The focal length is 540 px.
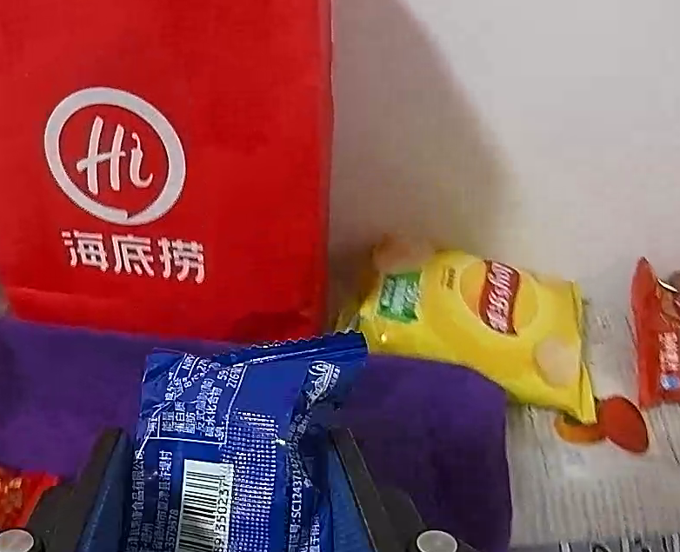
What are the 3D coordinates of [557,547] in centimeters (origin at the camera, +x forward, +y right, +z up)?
(26.1, 13.2, -14.8)

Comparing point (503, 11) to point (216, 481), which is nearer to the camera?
point (216, 481)

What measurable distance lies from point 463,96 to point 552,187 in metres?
0.10

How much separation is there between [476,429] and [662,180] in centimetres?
26.9

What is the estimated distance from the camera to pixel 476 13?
1.042 ft

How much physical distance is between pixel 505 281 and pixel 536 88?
0.14m

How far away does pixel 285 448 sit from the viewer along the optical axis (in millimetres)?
102

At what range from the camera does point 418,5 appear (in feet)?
1.04

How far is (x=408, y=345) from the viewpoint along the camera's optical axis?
338mm

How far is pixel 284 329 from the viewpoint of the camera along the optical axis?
0.33 metres

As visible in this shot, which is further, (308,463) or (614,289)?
(614,289)

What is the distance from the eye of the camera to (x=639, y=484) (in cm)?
30.4

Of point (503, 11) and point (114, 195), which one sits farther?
point (503, 11)

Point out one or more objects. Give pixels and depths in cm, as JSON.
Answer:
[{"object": "puffy blue packet", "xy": [242, 454], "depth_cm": 10.2}]

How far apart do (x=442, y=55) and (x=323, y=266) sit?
165 millimetres

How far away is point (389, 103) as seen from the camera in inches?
14.12

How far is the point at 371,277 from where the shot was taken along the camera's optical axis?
0.37 meters

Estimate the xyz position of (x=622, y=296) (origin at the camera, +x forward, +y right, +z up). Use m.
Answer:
(0.448, 0.264, -0.015)
